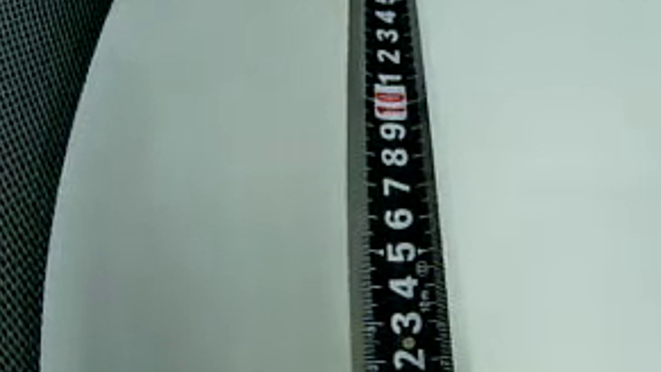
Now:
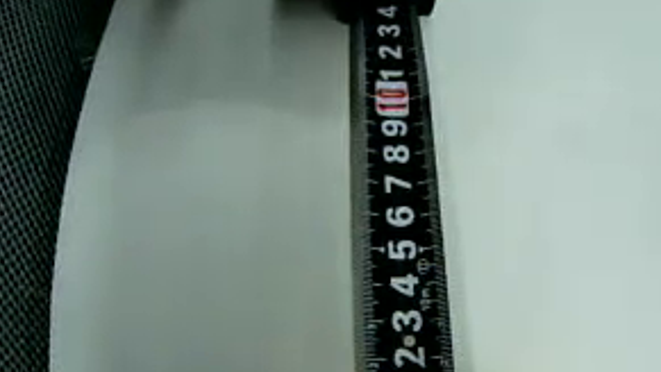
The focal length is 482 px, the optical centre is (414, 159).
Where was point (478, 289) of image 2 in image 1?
[445, 44]
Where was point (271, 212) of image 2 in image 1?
[286, 2]
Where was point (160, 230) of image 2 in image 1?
[193, 22]
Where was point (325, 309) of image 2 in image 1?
[325, 58]
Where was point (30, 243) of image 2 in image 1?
[66, 61]
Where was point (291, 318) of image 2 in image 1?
[296, 66]
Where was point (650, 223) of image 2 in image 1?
[583, 15]
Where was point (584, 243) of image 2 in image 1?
[529, 22]
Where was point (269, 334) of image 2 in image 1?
[276, 78]
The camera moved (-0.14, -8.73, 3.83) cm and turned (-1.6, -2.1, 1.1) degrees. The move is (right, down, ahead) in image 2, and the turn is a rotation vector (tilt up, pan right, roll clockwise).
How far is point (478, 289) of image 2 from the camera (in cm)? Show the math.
In image 1: (445, 44)
Lens distortion: small
Without the rotation = (445, 44) rotated by (1.6, 2.1, -1.1) degrees = (461, 29)
Disparity in y = 29 - 289 = -260 px
Pixels from centre = 29 - 159 = -130 px
Depth = (focal length · move down - pixels from centre · move ahead) / disparity = (482 · (-8.73) - (-130) · 3.83) / (-260) = (-4207.86 - (-497.9)) / (-260) = -3709.96 / (-260) = 14.3 cm
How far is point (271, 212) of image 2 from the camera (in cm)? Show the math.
In image 1: (286, 2)
Lens distortion: too large to triangulate
Depth ≈ 15.1 cm
